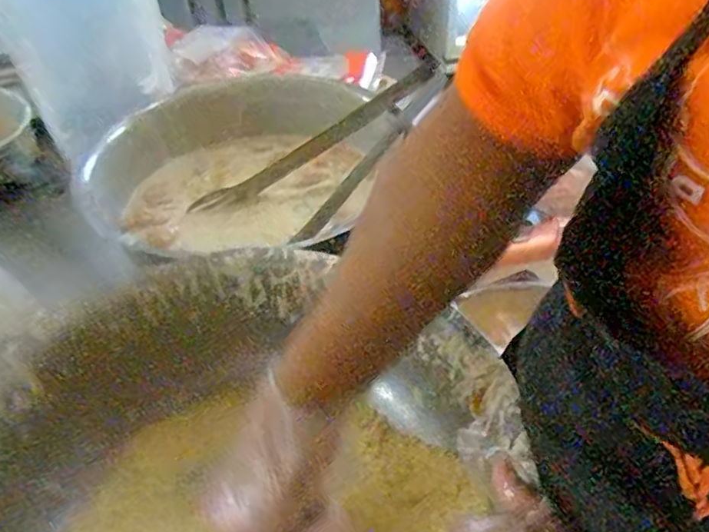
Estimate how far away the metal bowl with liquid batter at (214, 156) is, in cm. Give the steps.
Edges: (75, 178), (385, 135)
Actual size ≈ 36.9 cm
Size in the image = √((385 - 75)² + (178 - 135)²) = 313 px
Focal length ≈ 600 px
Depth = focal length · actual size / size in the image = 600 · 36.9 / 313 = 70.7 cm
